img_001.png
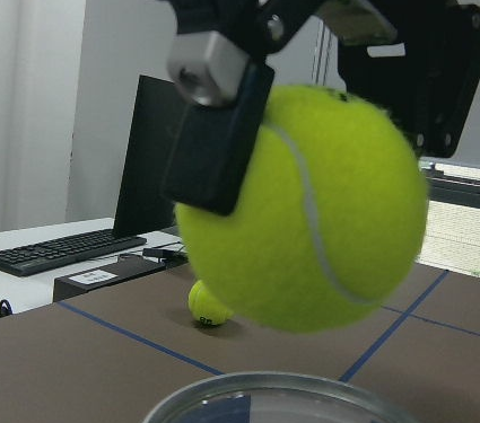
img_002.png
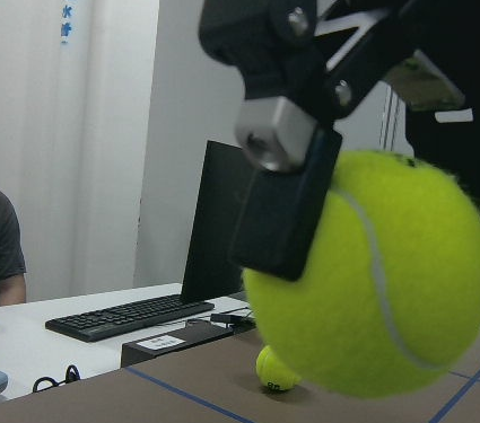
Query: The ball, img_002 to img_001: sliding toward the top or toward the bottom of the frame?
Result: Toward the top
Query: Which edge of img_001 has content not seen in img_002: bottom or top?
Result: Bottom
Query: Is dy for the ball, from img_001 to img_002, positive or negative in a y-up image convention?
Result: Negative
